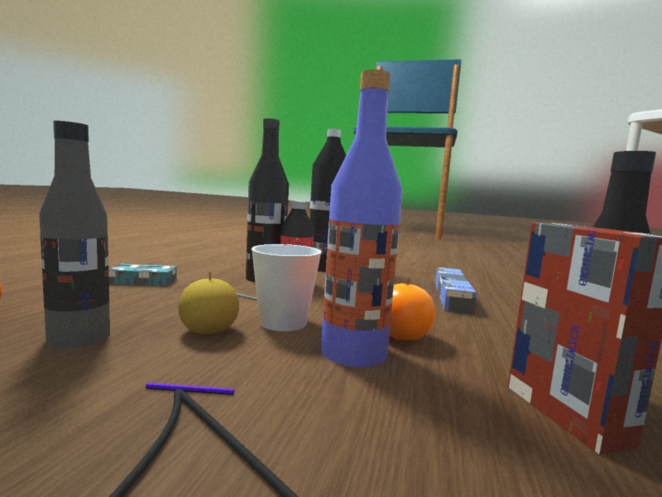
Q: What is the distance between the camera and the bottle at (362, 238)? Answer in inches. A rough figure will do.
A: ~15 inches
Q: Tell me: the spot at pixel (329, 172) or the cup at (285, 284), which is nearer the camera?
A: The cup at (285, 284)
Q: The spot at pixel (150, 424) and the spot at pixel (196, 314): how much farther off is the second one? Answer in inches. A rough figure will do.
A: ~6 inches
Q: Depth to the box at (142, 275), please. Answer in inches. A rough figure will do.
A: ~25 inches
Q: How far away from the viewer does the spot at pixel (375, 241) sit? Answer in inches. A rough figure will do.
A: ~15 inches
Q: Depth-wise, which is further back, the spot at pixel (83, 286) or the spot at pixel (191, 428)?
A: The spot at pixel (83, 286)
